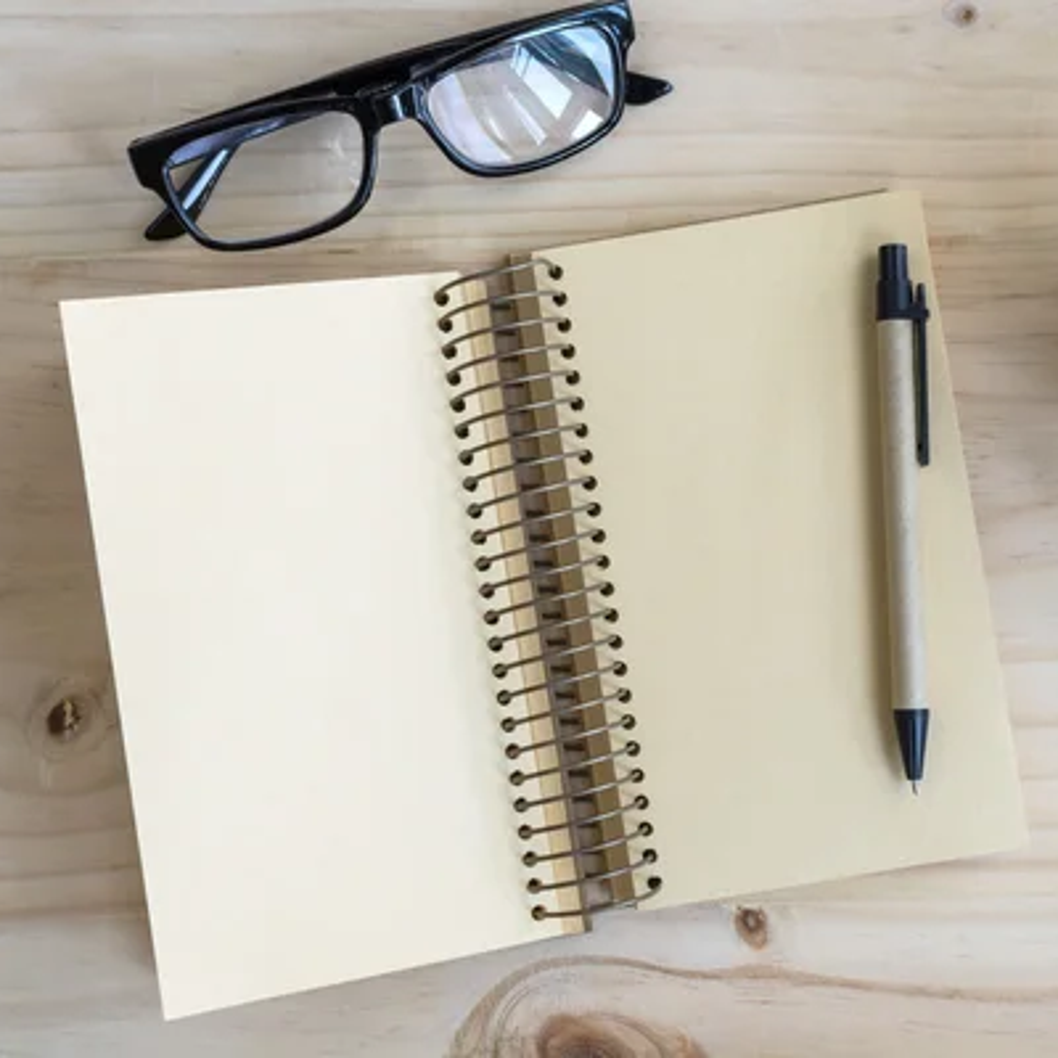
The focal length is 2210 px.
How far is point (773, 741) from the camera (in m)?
0.570
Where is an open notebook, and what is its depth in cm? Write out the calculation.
Position in the image: (525, 599)
Opposite edges: (120, 662), (969, 519)
Apparent span = √((969 − 120)² + (662 − 519)²) = 861 px
Actual span ≈ 22.2 cm
Distance from the camera = focal length × actual span ÷ apparent span = 2210 × 22.2 ÷ 861 = 57.0 cm
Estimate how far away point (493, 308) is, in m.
0.575
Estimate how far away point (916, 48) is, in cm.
57.5
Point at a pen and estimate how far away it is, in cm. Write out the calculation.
Position in the image: (905, 493)
Opposite edges: (895, 244), (916, 789)
Apparent span = √((916 − 895)² + (789 − 244)²) = 545 px
Actual span ≈ 13.8 cm
Distance from the camera = focal length × actual span ÷ apparent span = 2210 × 13.8 ÷ 545 = 56.0 cm
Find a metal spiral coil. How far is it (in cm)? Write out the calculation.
Position in the image: (546, 583)
Opposite edges: (493, 271), (599, 911)
Apparent span = √((599 − 493)² + (911 − 271)²) = 649 px
Actual span ≈ 16.8 cm
Distance from the camera = focal length × actual span ÷ apparent span = 2210 × 16.8 ÷ 649 = 57.2 cm
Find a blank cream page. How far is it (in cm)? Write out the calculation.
Position in the image: (292, 636)
Opposite edges: (239, 292), (345, 979)
Apparent span = √((345 − 239)² + (979 − 292)²) = 695 px
Actual span ≈ 17.6 cm
Distance from the camera = focal length × actual span ÷ apparent span = 2210 × 17.6 ÷ 695 = 56.0 cm
